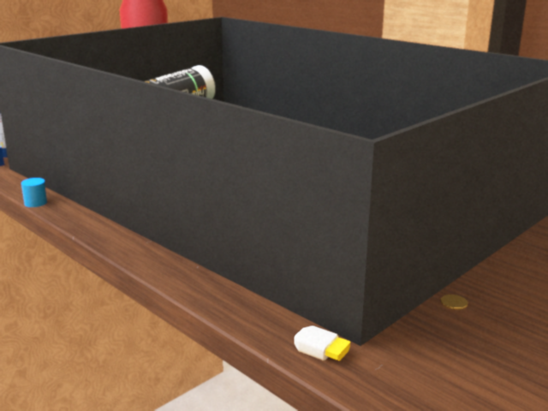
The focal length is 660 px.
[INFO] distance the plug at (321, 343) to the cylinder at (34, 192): 17.2 inches
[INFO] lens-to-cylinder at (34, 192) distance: 30.6 inches
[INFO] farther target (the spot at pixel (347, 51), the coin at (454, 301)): The spot at pixel (347, 51)
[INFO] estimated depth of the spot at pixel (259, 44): 41.7 inches
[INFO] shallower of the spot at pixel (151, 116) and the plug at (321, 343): The plug at (321, 343)
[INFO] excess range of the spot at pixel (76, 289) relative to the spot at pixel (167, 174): 27.4 inches
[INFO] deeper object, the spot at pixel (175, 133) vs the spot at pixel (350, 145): The spot at pixel (175, 133)
